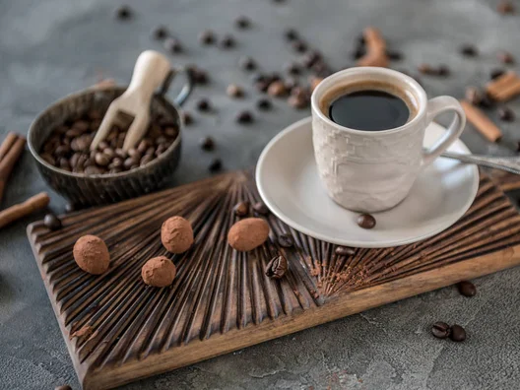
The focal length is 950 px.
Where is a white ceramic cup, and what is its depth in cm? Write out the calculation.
Location: (376, 152)
Edges: (325, 187), (449, 97)
Size in the image = √((449 - 325)² + (187 - 97)²) = 153 px
Actual size ≈ 9.1 cm
Distance from the camera = focal length × actual size / size in the image = 950 × 9.1 / 153 = 56.5 cm
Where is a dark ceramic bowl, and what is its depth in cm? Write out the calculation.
Location: (107, 181)
Edges: (29, 148), (178, 152)
Size in the image = √((178 - 29)² + (152 - 148)²) = 149 px
Actual size ≈ 9.8 cm
Distance from the camera = focal length × actual size / size in the image = 950 × 9.8 / 149 = 62.5 cm
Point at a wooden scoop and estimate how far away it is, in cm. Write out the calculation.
Location: (135, 99)
Edges: (95, 149), (161, 54)
Size in the image = √((161 - 95)² + (149 - 54)²) = 116 px
Actual size ≈ 7.9 cm
Distance from the camera = focal length × actual size / size in the image = 950 × 7.9 / 116 = 64.7 cm
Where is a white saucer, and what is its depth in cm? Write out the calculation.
Location: (337, 222)
Edges: (256, 184), (471, 204)
Size in the image = √((471 - 256)² + (204 - 184)²) = 216 px
Actual size ≈ 13.4 cm
Distance from the camera = focal length × actual size / size in the image = 950 × 13.4 / 216 = 58.9 cm
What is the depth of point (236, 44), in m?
0.80
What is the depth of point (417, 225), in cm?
56.9
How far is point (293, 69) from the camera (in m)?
0.76
